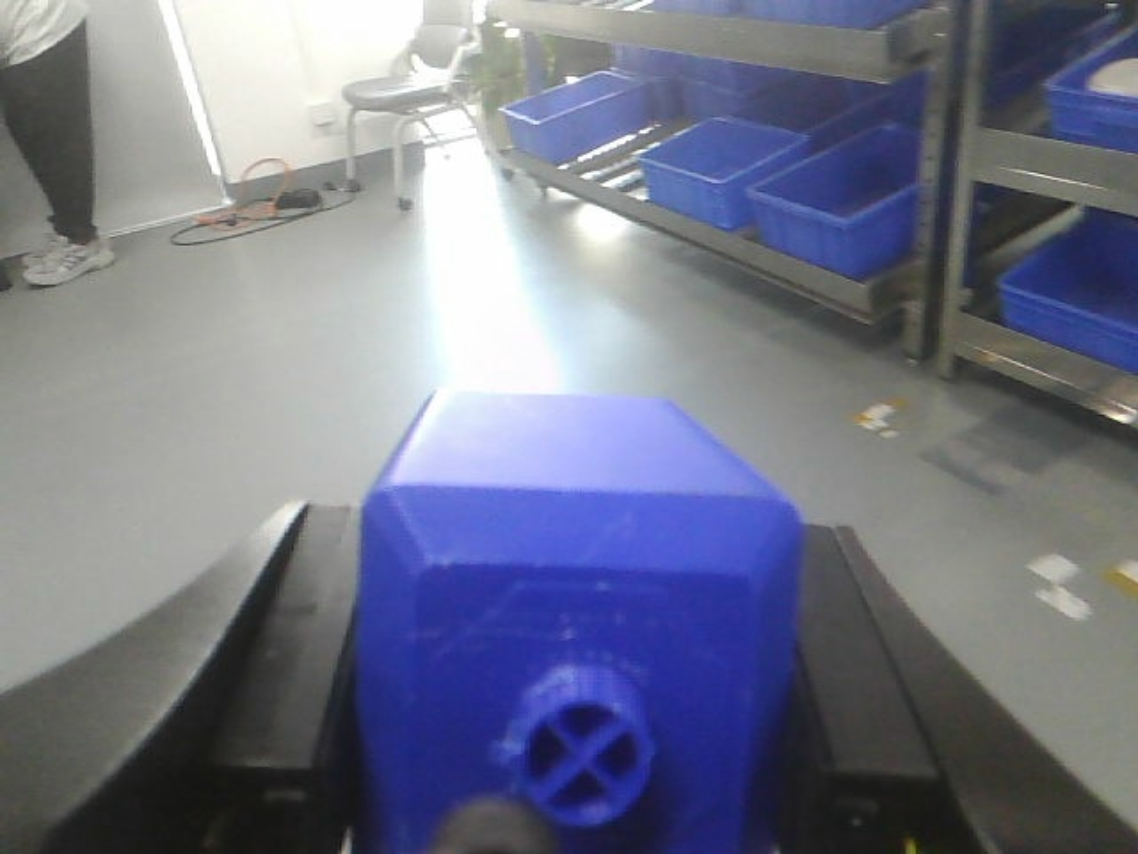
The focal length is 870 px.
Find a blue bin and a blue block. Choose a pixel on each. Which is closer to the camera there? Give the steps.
Blue bin: at (811, 226), depth ~ 202.4 cm
Blue block: at (578, 570), depth ~ 7.6 cm
Compare the depths: 7.6 < 202.4
Closer: blue block
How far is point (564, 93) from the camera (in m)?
3.227
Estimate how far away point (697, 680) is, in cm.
7.8
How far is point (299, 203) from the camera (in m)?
3.695
